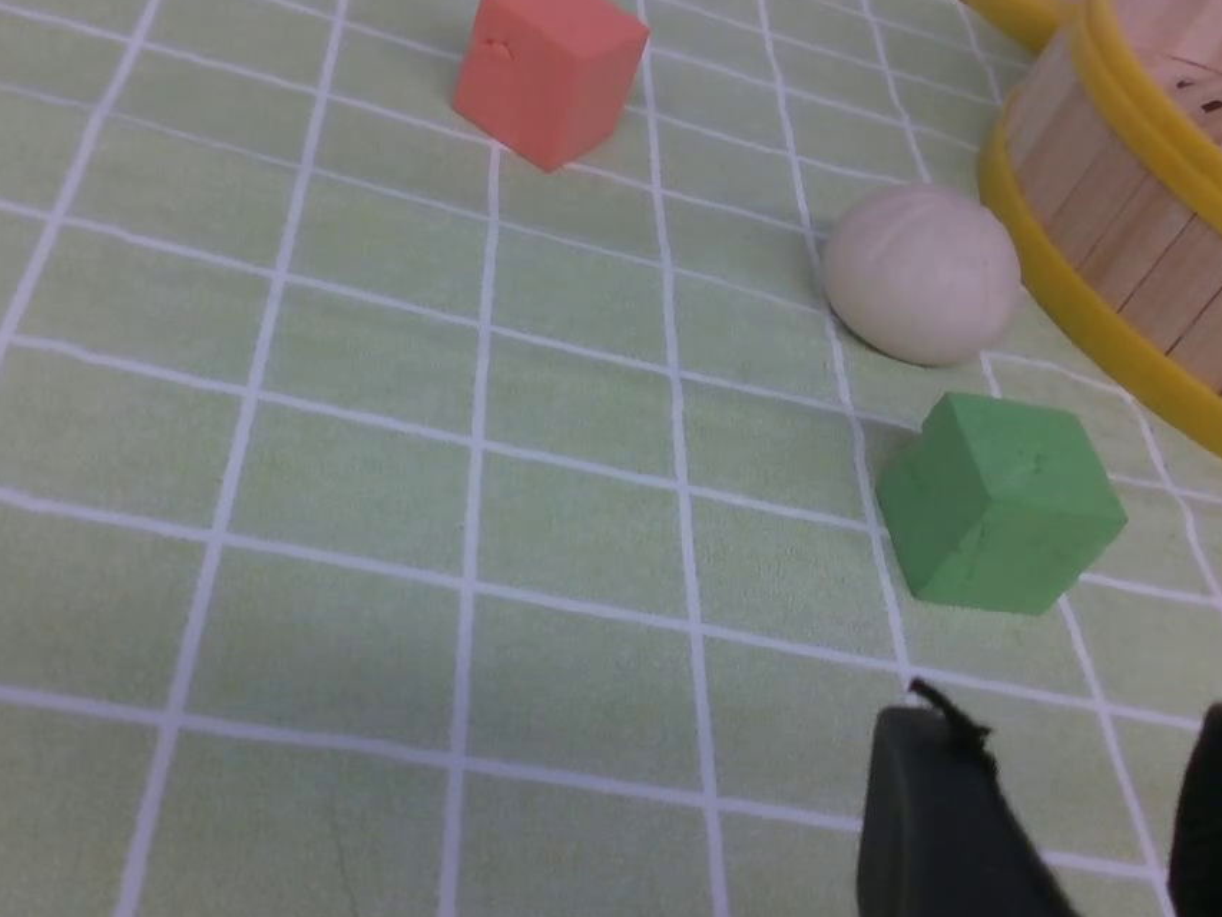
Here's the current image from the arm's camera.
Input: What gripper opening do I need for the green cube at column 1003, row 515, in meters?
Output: Approx. 0.056 meters.
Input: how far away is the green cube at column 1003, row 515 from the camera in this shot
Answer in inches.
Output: Approx. 10.9 inches.
